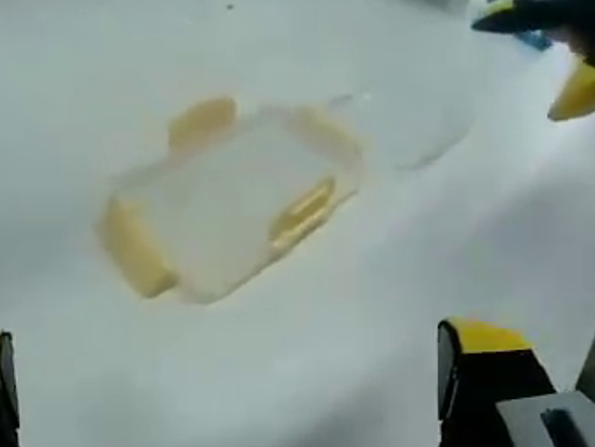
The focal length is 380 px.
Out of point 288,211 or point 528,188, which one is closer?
point 288,211

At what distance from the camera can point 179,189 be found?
0.250 m

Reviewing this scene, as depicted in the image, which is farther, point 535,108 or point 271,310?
point 535,108

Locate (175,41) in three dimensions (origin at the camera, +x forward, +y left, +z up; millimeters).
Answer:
(376, 136, 208)

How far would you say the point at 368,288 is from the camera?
0.236m

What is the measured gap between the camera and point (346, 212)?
0.891 feet

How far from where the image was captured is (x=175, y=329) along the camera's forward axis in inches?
7.60

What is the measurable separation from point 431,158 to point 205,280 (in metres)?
0.235

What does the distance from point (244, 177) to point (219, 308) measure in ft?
0.341

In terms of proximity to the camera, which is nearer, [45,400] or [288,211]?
[45,400]

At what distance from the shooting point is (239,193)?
26.0cm

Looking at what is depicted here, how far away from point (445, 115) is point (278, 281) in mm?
285

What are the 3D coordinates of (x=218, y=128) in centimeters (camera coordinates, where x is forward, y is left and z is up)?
(27.2, 6.0, 7.2)

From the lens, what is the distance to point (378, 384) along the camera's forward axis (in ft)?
0.654

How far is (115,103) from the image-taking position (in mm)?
290

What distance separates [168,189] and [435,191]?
0.216 m

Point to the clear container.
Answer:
(233,198)

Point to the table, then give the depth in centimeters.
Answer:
(92, 53), 33.3 centimeters

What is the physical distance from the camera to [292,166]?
0.939 feet
